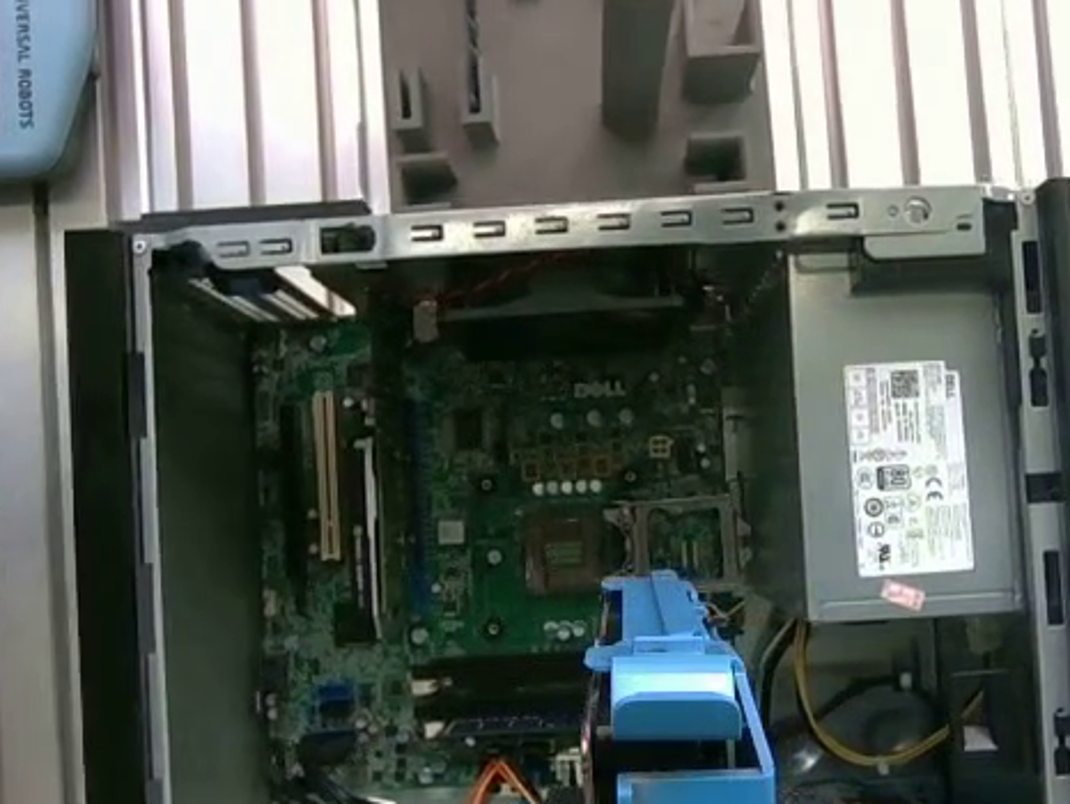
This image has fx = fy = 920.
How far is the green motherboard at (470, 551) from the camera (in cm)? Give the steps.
Actual span ≈ 24.5 cm
Opposite edges: (263, 558), (740, 544)
Span in the image = √((740 - 263)² + (558 - 544)²) = 477 px
Distance from the camera = focal length · actual span / span in the image = 920 · 24.5 / 477 = 47.3 cm
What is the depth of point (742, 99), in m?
0.495
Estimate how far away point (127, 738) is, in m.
0.314
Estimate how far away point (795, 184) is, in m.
0.499
